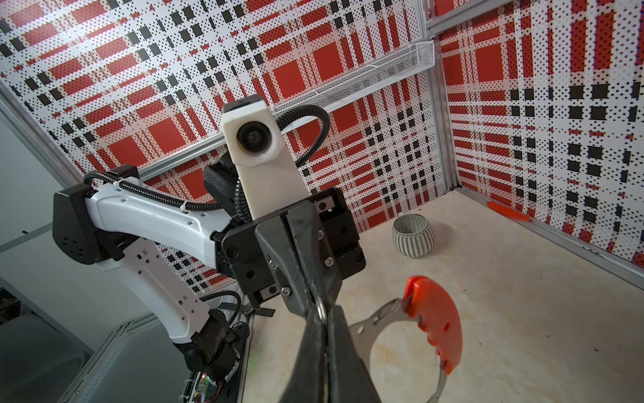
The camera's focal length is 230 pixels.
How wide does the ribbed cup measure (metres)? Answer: 0.098
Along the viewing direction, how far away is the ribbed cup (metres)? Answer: 0.535
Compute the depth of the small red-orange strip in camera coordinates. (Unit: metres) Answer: 0.605
